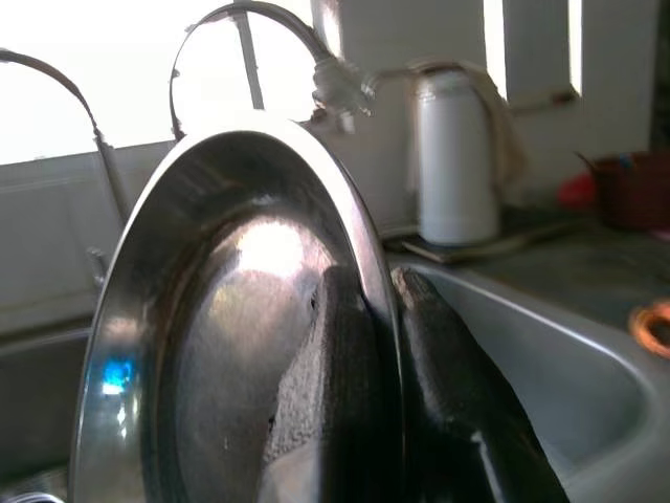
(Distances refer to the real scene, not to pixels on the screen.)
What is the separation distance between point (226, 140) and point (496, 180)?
1.751 feet

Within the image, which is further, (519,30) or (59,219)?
(519,30)

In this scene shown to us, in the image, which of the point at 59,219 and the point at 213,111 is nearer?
the point at 59,219

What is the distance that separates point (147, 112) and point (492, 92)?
50.7cm

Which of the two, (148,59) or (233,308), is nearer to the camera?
(233,308)

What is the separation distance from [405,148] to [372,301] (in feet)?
2.162

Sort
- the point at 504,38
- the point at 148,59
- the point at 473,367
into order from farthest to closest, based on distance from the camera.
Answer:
the point at 504,38
the point at 148,59
the point at 473,367

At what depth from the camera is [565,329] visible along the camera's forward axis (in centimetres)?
40.3

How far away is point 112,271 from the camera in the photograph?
0.663ft

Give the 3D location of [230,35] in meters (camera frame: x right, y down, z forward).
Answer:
(-0.165, -0.331, 0.660)

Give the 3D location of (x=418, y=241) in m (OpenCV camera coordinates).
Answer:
(0.127, -0.007, 0.653)

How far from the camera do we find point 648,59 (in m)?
0.861

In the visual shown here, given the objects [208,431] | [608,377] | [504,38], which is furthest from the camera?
[504,38]

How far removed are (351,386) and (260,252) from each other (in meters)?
0.111

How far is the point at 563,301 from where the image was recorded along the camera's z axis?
44.8 centimetres

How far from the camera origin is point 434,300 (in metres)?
0.080

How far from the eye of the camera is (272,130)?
121mm

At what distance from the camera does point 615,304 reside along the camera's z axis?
16.84 inches

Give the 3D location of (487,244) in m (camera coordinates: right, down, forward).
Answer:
(0.218, -0.002, 0.609)

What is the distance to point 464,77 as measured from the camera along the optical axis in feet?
1.848

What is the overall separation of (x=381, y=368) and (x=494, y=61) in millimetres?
820

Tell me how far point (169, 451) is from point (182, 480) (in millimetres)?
16

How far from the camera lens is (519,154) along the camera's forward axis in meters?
0.599
